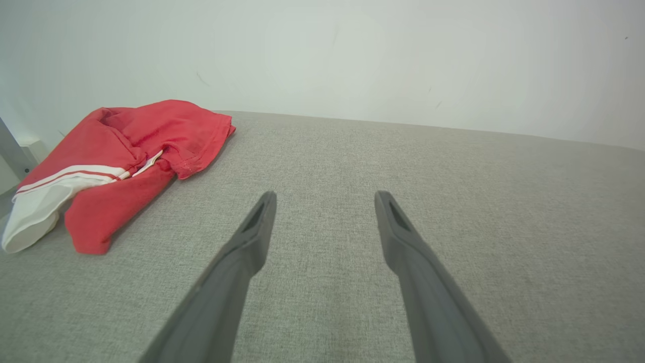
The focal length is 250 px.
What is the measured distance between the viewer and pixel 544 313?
17.4cm

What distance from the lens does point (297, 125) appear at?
0.407 m

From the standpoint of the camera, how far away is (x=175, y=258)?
19.1cm

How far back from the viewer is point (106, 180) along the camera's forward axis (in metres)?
0.222

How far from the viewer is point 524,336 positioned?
6.41 inches

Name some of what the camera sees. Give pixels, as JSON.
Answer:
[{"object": "grey slanted bar", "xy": [9, 148]}]

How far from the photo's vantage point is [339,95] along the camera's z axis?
608 millimetres

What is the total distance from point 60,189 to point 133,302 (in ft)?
0.371

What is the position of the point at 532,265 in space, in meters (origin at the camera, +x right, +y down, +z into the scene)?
(0.180, 0.064, 0.202)

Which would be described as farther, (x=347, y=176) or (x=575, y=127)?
(x=575, y=127)

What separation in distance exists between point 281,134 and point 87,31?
23.60 inches

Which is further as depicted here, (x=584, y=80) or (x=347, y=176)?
(x=584, y=80)

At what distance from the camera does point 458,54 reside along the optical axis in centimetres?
54.6

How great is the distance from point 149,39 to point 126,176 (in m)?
0.506

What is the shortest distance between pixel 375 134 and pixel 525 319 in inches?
11.72

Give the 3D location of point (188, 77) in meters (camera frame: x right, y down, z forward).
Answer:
(-0.336, -0.284, 0.591)

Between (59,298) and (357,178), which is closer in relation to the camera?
(59,298)

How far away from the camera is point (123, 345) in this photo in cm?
14.7
